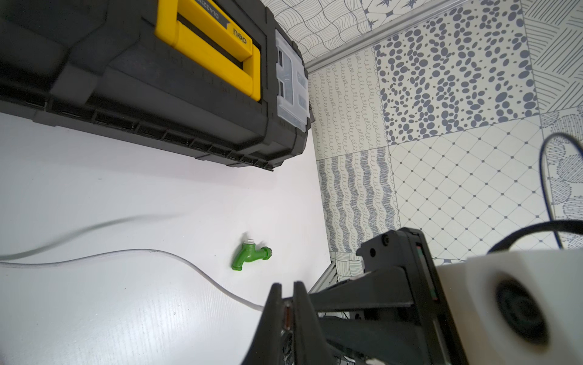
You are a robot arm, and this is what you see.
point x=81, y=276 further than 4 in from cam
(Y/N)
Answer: Y
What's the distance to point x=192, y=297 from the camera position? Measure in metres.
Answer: 0.326 m
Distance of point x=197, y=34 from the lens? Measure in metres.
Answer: 0.201 m
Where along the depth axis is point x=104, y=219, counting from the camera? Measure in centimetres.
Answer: 24.8 cm
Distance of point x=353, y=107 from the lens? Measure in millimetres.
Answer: 728 mm
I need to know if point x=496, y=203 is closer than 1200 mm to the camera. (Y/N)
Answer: Y
